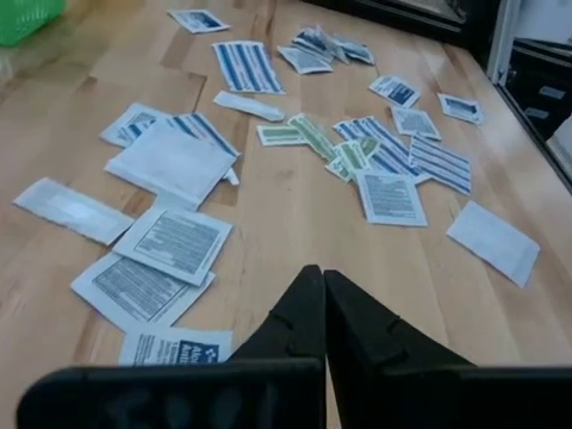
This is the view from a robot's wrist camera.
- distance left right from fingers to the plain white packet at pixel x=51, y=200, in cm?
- left 14.3 cm
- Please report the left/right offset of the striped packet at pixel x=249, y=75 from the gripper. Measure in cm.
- left 5.1 cm
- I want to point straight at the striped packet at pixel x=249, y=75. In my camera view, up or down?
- up
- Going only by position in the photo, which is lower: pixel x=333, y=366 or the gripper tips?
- pixel x=333, y=366
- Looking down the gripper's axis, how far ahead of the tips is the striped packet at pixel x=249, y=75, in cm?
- approx. 29.0 cm
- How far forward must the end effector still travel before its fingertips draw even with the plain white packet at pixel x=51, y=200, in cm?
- approx. 10.6 cm
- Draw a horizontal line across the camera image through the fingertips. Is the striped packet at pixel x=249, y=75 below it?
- no
